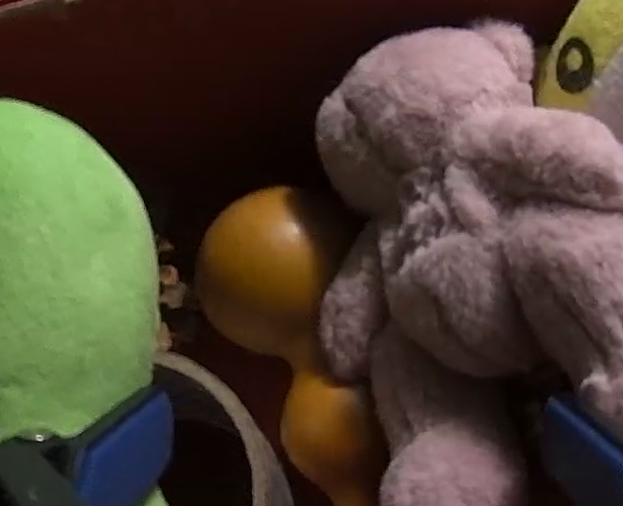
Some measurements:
Which object, pixel (524,186) or pixel (5,424), has more distance to the camera?
pixel (524,186)
Say the depth of pixel (279,324). Report lengths in centimeters. Digits only.
21.6
Looking at this photo, what's the depth of pixel (517,491) (centimeters)? Digits only.
16.1
